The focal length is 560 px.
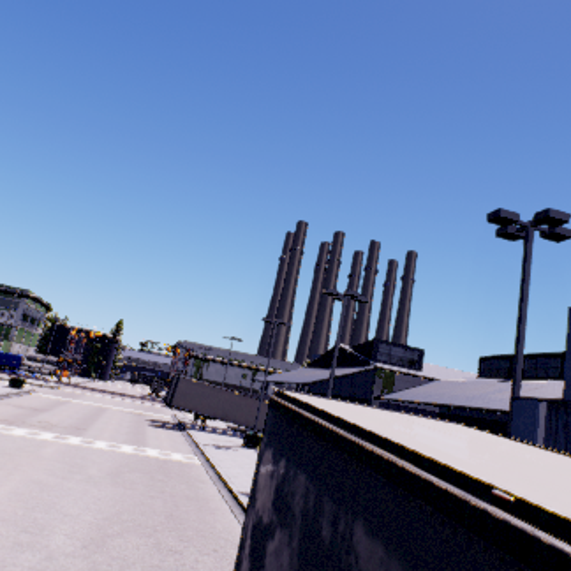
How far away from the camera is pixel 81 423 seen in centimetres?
4111

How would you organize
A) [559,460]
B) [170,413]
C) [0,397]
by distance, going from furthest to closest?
[170,413] → [0,397] → [559,460]

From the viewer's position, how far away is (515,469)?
342 centimetres

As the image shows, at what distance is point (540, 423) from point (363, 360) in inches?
1505

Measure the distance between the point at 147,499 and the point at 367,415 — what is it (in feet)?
55.5

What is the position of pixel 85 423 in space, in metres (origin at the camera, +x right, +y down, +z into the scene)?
(-13.96, 9.68, 41.55)

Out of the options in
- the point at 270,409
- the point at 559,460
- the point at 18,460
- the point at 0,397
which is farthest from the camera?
the point at 0,397

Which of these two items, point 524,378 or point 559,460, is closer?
point 559,460

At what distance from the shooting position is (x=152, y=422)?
53.8m

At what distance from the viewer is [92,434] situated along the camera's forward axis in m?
36.2

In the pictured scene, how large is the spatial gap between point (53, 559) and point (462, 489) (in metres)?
12.7

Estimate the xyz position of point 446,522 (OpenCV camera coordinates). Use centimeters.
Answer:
(78, 112, 272)

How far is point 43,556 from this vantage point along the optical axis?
13002 mm

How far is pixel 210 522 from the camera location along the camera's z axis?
1881 centimetres

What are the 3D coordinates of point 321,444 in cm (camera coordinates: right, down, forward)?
(32, 131, 474)

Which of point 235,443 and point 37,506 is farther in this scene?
point 235,443

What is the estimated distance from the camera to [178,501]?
69.4 ft

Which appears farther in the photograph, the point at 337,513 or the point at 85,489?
the point at 85,489

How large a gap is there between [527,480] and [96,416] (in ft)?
162

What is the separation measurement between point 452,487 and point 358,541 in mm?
1104

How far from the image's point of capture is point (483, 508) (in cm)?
245

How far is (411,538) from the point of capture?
3.01m

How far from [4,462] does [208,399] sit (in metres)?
30.0
